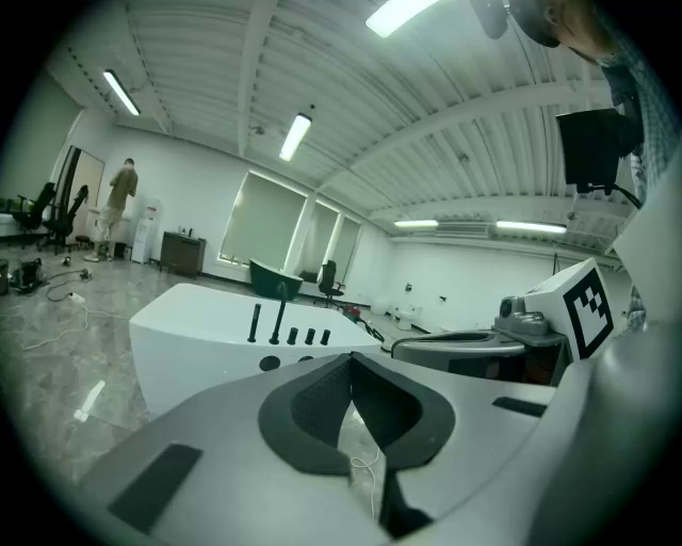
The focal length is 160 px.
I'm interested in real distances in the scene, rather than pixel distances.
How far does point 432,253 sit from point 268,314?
4.569 m

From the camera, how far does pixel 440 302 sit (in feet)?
12.796

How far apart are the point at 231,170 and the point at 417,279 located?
573.5cm

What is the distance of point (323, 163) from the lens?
298.1cm

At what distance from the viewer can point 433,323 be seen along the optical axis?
393.3 cm

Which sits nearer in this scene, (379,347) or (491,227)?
(379,347)

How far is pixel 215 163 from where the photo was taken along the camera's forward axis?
268.0 centimetres

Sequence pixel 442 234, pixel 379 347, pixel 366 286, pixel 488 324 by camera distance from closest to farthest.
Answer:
1. pixel 379 347
2. pixel 488 324
3. pixel 442 234
4. pixel 366 286

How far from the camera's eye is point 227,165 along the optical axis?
284.5 centimetres

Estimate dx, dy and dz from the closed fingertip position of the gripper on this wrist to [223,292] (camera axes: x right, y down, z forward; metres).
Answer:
(-1.045, 0.148, 1.049)

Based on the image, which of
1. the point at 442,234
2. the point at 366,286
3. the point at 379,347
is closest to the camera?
the point at 379,347

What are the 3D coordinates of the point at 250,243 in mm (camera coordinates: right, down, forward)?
(-2323, -616, 3567)

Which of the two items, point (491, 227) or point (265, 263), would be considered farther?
point (265, 263)

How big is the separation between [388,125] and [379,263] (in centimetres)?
430.1

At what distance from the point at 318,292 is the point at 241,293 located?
2.123 metres

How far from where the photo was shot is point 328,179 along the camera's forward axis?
10.924 ft

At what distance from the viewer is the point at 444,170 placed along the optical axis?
2.014 meters

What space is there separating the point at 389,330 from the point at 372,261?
2.429 m

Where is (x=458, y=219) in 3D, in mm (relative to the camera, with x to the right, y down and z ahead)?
(2558, -1136, 3159)

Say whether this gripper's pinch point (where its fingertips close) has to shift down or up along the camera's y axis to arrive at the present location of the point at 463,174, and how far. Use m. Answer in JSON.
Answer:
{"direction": "up", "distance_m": 1.479}

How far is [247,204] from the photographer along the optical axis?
335.1 centimetres

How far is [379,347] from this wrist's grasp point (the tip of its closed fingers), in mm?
1233

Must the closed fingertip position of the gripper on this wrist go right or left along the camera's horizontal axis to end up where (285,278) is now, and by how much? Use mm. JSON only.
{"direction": "left", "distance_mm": 1341}

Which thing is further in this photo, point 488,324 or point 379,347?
point 488,324

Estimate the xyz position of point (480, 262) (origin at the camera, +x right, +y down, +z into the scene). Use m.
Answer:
(3.221, -0.145, 3.239)

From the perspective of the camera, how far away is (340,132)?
201.1 cm

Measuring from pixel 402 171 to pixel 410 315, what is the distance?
3.358 metres
